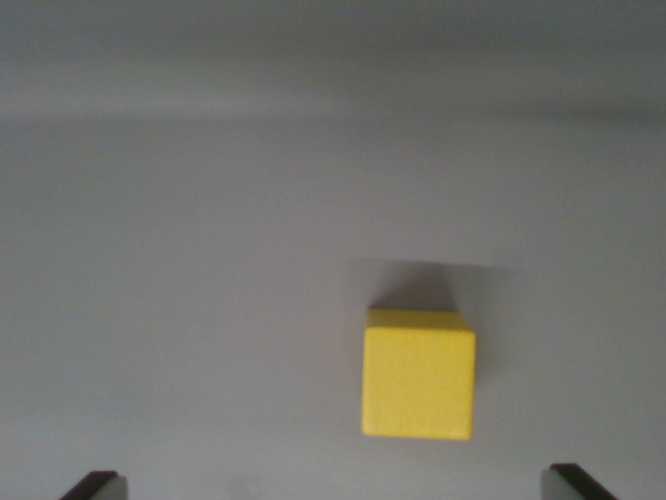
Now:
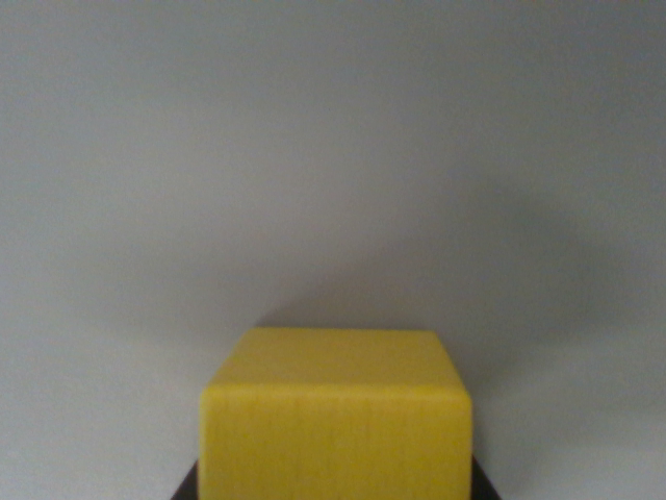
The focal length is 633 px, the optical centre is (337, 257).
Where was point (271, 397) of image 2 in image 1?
[395, 329]
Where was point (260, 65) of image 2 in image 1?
[373, 190]
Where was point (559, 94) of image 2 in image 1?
[508, 203]
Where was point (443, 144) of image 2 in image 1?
[456, 225]
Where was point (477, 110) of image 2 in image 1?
[471, 210]
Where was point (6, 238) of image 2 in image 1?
[254, 269]
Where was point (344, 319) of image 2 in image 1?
[411, 306]
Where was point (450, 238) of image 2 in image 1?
[460, 268]
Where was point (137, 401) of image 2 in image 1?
[313, 345]
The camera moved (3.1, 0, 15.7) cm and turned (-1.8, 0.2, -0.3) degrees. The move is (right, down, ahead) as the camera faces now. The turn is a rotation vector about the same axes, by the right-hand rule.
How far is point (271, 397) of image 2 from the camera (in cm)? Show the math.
Match in image 1: (395, 329)
Lens distortion: small
Corrected for the turn = (395, 329) rotated by (1.8, -0.2, 0.3) degrees = (392, 309)
Shift in x = 392 - 271 = 121 px
Pixels from centre = 392 - 337 = 55 px
Depth = (focal length * move right - pixels from centre * move ahead) / shift = (633 * 3.1 - 55 * 15.7) / 121 = (1962.3 - 863.5) / 121 = 1098.8 / 121 = 9.1 cm
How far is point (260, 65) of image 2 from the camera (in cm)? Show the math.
Match in image 1: (373, 190)
Lens distortion: small
Corrected for the turn = (373, 190) rotated by (1.8, -0.2, 0.3) degrees = (371, 170)
Shift in x = 371 - 260 = 111 px
Pixels from centre = 371 - 337 = 34 px
Depth = (focal length * move right - pixels from centre * move ahead) / shift = (633 * 3.1 - 34 * 15.7) / 111 = (1962.3 - 533.8) / 111 = 1428.5 / 111 = 12.9 cm
